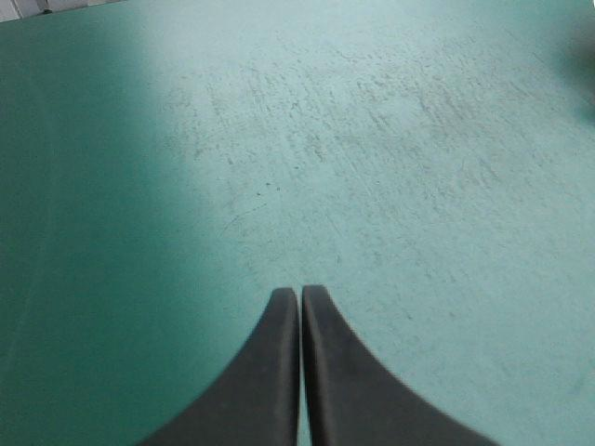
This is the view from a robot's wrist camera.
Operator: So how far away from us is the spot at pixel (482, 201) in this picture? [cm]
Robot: 34.9cm
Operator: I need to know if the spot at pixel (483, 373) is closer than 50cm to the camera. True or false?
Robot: true
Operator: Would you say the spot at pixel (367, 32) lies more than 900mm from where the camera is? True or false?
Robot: false
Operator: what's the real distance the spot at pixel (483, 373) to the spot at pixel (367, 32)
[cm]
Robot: 41.0cm
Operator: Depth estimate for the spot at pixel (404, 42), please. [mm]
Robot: 522mm
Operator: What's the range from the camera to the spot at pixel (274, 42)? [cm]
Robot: 54.0cm
